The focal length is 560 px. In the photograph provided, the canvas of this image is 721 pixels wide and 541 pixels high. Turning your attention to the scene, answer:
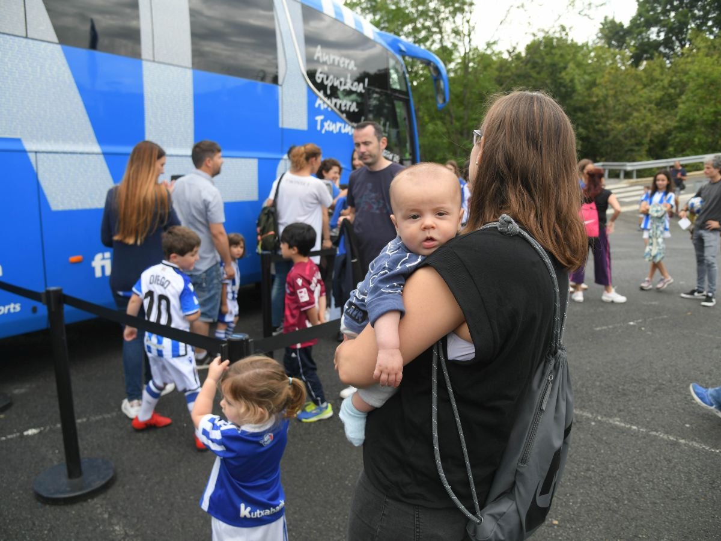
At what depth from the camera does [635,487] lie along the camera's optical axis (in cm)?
334

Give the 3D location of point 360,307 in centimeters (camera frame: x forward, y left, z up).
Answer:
(151, 0, -10)

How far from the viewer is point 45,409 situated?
4.35 metres

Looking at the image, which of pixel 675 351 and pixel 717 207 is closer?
pixel 675 351

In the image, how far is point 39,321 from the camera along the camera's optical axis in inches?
190

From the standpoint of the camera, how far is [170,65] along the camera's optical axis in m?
5.62

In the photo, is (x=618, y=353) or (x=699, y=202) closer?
(x=618, y=353)

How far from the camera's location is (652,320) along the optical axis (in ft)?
23.2

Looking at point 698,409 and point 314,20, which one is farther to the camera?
point 314,20

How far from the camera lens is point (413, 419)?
4.58 feet

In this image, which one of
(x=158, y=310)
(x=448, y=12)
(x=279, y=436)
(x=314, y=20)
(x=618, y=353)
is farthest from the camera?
(x=448, y=12)

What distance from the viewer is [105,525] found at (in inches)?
117

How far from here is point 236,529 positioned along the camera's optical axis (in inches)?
92.1

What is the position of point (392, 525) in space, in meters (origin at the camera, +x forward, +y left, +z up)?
(1.45, -0.08, -0.66)

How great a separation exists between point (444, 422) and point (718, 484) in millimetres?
2969

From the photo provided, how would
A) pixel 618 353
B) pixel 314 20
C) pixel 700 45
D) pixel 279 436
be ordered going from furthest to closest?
1. pixel 314 20
2. pixel 618 353
3. pixel 700 45
4. pixel 279 436

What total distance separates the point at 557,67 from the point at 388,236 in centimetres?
2537

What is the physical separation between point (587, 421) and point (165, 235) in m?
3.40

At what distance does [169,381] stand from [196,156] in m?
2.15

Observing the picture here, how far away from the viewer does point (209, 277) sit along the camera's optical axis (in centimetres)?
532

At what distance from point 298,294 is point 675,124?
611 centimetres

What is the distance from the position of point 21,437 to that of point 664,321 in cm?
692

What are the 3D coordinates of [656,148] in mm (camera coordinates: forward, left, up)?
(12975, -6957, 2860)
